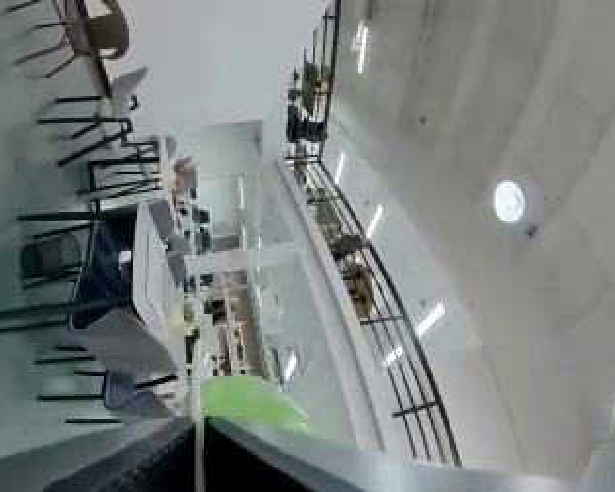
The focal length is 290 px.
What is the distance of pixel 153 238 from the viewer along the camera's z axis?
134.6 centimetres

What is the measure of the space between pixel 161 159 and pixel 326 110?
14.984ft

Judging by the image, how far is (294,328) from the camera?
5.304 metres

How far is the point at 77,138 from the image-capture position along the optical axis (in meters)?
1.908

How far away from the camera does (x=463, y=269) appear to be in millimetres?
5093

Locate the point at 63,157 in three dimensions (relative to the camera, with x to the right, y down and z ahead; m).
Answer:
(-1.719, -0.722, 1.658)

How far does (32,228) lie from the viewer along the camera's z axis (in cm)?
117.4

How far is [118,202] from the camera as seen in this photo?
288.2 cm

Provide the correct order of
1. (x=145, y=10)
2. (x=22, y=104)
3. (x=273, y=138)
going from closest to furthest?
(x=22, y=104) → (x=145, y=10) → (x=273, y=138)

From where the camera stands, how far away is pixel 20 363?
2.876 feet

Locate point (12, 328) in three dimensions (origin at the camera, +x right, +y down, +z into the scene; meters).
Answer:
(-1.197, 0.336, 0.795)

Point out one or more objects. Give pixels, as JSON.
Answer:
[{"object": "dish", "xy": [196, 455]}, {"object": "cabbage", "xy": [253, 404]}]

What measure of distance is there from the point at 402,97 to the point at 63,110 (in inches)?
279.30

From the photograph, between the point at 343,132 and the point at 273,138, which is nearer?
the point at 273,138

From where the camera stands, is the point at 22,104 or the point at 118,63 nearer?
the point at 22,104

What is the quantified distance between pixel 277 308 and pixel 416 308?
12.966 feet

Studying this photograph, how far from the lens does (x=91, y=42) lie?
1512 mm

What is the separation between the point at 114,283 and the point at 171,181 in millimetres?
1197
